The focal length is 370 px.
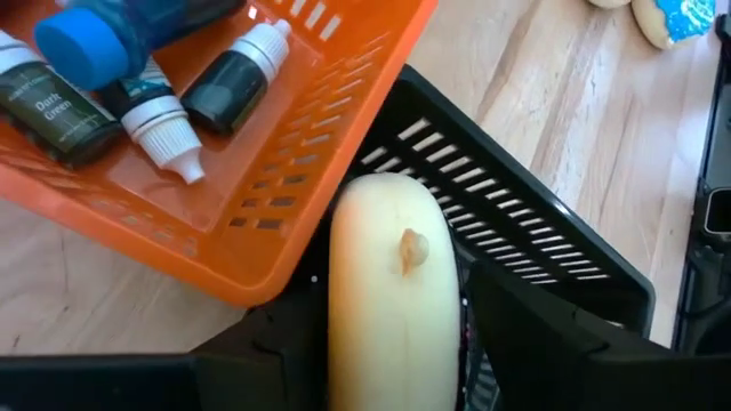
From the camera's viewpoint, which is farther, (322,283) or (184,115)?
(184,115)

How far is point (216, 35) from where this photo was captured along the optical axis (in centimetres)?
13.4

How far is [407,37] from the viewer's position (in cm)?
10.4

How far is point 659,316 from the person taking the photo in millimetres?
266

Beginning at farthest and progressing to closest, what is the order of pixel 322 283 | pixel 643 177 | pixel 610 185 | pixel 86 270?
pixel 643 177, pixel 610 185, pixel 86 270, pixel 322 283

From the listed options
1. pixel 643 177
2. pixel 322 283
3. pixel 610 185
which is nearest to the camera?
pixel 322 283

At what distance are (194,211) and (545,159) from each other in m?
0.192

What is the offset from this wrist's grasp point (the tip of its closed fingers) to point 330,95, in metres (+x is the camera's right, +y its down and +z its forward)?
(-0.022, -0.056, 0.011)

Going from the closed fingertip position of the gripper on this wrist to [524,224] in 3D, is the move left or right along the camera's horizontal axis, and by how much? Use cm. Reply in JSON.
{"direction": "right", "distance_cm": 4.6}

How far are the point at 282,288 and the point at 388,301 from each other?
0.086ft

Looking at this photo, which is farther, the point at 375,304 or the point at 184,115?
the point at 184,115

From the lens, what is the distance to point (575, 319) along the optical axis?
7.0 cm

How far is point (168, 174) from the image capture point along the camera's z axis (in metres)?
0.122

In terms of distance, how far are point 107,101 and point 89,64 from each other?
2.0cm

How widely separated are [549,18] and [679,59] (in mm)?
179

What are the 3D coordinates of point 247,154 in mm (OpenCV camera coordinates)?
(-44, -20, 135)

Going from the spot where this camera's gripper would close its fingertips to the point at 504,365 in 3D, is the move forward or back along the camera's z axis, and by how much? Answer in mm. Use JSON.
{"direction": "back", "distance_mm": 24}

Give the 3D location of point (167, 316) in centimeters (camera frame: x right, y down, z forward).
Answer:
(-6.5, 3.5, 11.9)

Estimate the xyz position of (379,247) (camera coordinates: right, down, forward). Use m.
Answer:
(0.002, 0.007, 0.072)

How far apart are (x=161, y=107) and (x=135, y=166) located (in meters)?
0.023

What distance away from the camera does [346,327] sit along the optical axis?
70 millimetres

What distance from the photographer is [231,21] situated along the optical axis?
13.6cm

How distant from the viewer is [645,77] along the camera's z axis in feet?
0.953

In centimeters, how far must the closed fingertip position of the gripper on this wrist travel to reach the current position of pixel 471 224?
5.2

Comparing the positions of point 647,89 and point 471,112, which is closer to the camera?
point 471,112

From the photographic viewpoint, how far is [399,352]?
0.219ft

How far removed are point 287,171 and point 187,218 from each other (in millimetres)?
42
